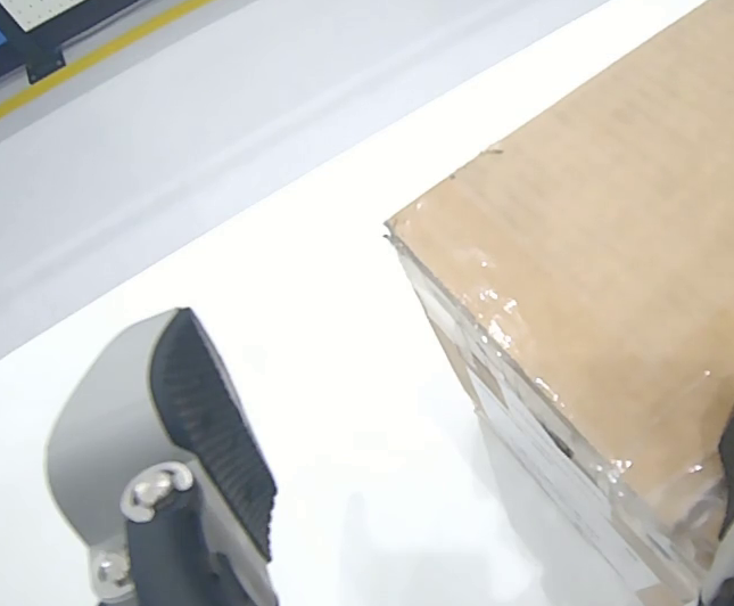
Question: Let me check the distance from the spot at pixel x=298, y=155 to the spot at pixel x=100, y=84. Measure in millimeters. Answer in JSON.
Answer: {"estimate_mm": 918}

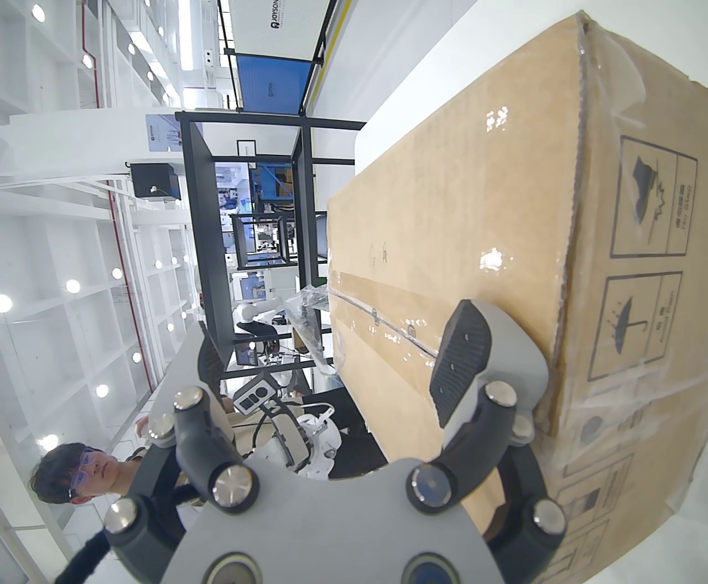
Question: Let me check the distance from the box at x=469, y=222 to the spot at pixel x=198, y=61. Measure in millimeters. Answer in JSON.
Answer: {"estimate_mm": 6067}

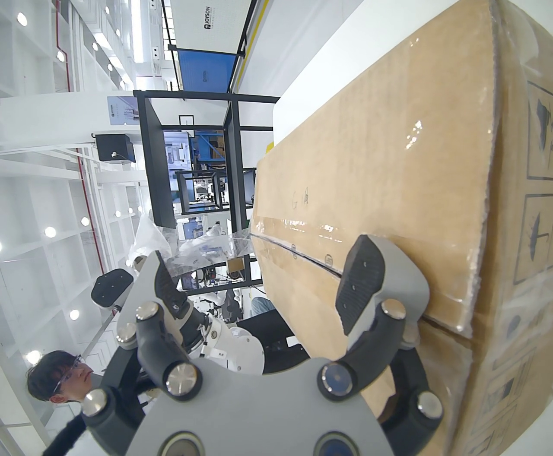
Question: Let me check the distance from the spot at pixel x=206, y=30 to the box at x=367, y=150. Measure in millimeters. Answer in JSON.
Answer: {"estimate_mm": 3691}

